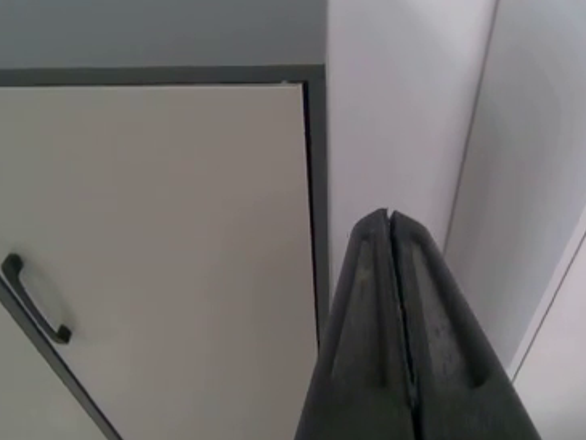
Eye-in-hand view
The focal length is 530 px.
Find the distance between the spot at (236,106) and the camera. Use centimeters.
28.5 centimeters
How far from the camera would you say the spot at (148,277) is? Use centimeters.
39.2 centimeters
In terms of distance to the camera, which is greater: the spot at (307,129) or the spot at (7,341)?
the spot at (7,341)
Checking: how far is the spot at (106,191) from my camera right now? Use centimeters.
33.6 centimeters
